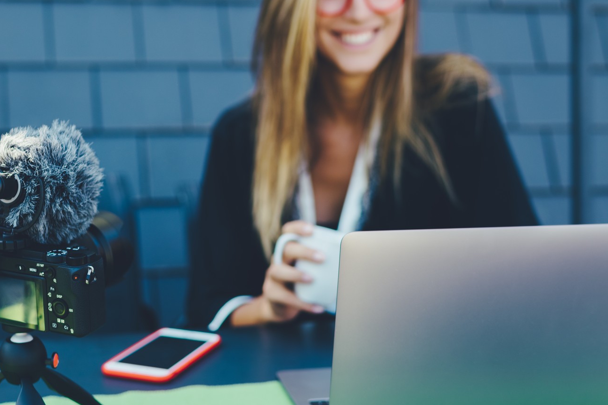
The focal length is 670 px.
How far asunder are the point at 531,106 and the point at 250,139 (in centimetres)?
104

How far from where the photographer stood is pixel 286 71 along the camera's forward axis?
5.29ft

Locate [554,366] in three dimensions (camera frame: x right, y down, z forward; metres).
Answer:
(0.26, 0.17, 0.68)

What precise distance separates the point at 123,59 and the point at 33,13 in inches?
10.5

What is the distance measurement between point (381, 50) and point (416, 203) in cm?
40

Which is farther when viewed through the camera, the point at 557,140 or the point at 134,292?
the point at 557,140

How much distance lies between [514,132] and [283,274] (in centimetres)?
144

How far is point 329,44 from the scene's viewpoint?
161 cm

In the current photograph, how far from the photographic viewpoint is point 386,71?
5.54 ft

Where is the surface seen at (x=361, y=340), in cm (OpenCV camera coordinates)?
(6, 13, 64)

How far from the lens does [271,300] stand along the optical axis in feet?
3.82

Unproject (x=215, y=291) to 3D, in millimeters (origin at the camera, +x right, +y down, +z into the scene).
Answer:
(-201, 205, 1540)

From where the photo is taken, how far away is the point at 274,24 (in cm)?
158

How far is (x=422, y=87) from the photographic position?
69.9 inches

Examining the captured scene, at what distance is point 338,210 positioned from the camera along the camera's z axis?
172cm

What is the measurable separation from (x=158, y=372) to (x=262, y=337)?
0.22m

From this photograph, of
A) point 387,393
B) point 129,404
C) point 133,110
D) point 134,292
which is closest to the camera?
point 387,393

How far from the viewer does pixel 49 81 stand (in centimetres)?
199

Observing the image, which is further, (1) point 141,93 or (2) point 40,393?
(1) point 141,93

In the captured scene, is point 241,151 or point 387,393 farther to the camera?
point 241,151

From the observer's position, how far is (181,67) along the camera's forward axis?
6.72 feet

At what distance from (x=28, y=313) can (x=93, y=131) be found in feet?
4.72

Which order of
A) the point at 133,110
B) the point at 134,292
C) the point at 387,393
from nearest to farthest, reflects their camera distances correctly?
1. the point at 387,393
2. the point at 134,292
3. the point at 133,110
